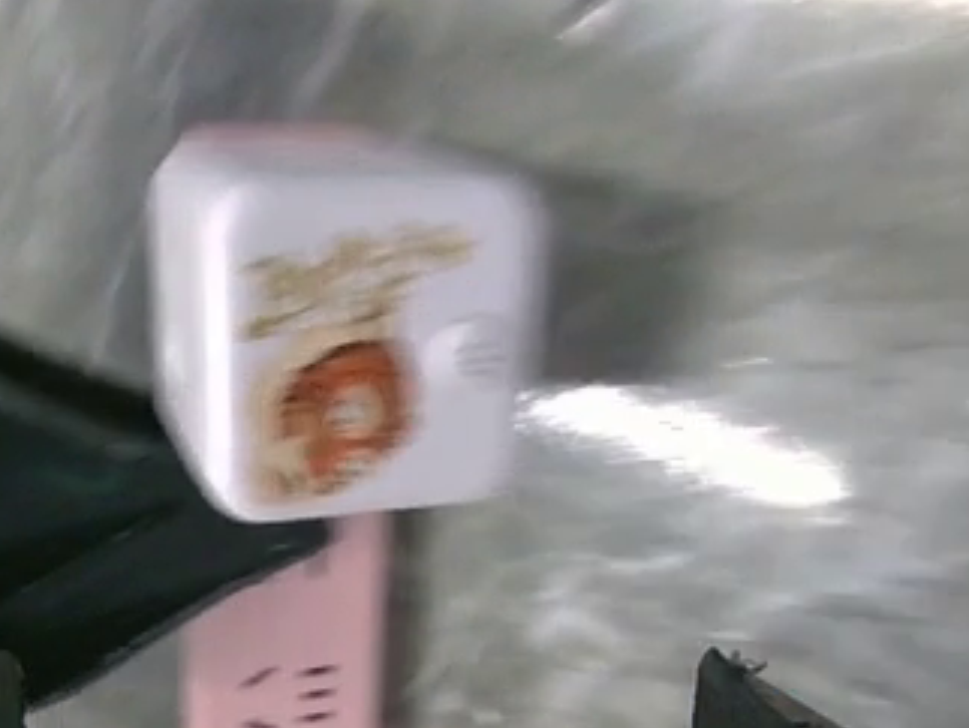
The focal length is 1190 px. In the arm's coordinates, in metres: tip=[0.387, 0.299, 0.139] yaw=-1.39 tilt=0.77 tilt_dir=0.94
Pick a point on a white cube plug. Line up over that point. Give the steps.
White cube plug: at (341, 320)
Going straight down, the gripper lands at: (697, 467)
Offset right in the image ≈ -0.033 m
Offset up in the image ≈ 0.038 m
Image right, in the arm's axes = (cos(yaw), sin(yaw)) = (cos(-1.39), sin(-1.39)) = (0.180, -0.984)
Image up, in the arm's axes = (-sin(yaw), cos(yaw)) = (0.984, 0.180)
Move = offset right · image right + offset up · image up = -0.033 · (0.180, -0.984) + 0.038 · (0.984, 0.180) = (0.031, 0.039) m
Target = tip + move = (0.387, 0.299) + (0.031, 0.039) = (0.418, 0.338) m
Distance to move = √(0.031² + 0.039²) = 0.050 m
Lined up before moving (within 0.02 m)? 0.050 ≥ 0.02, so no
